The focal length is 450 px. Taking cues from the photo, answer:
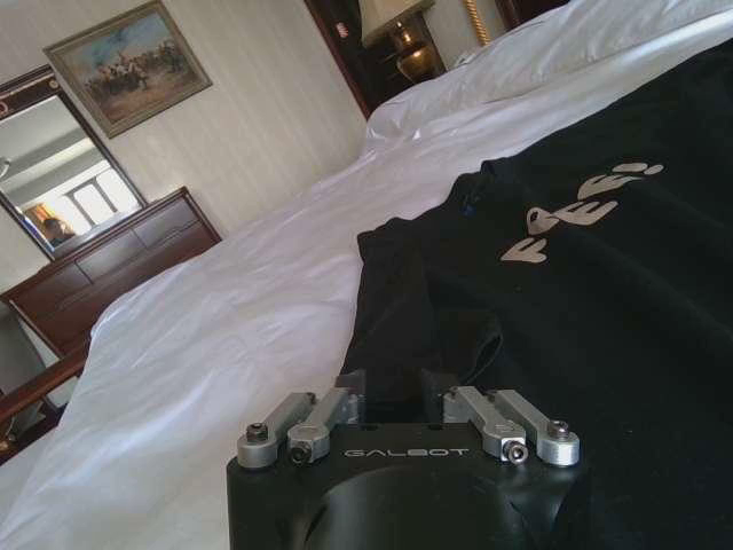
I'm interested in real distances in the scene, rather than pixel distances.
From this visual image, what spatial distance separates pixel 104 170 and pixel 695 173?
129.85 inches

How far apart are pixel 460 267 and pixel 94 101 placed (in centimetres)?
327.9

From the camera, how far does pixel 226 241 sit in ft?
4.32

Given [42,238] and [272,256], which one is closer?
[272,256]

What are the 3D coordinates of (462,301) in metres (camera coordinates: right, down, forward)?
(0.061, 0.013, 0.296)

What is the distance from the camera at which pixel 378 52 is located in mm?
3421

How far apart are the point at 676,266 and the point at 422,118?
118.7 centimetres

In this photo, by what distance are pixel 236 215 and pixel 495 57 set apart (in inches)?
102.57

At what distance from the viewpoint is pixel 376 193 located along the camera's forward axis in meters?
0.81

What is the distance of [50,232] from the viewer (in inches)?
110.53

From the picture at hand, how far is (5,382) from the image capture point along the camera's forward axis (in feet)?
7.50

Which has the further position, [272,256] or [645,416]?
[272,256]

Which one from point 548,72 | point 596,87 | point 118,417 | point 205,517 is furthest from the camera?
point 548,72

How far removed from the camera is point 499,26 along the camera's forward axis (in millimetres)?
2115

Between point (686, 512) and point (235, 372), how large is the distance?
1.120 ft

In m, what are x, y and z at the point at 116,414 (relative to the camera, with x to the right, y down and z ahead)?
(-0.270, 0.141, 0.481)

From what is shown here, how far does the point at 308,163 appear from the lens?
350.0cm

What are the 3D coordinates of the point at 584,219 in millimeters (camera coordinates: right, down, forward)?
(167, -49, 348)

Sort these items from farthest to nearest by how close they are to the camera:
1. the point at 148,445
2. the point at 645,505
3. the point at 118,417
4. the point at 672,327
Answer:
the point at 118,417, the point at 148,445, the point at 672,327, the point at 645,505

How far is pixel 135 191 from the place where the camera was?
2.98 metres

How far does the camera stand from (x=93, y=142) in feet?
9.36

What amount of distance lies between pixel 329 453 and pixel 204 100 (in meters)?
3.48

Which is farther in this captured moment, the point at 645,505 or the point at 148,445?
the point at 148,445
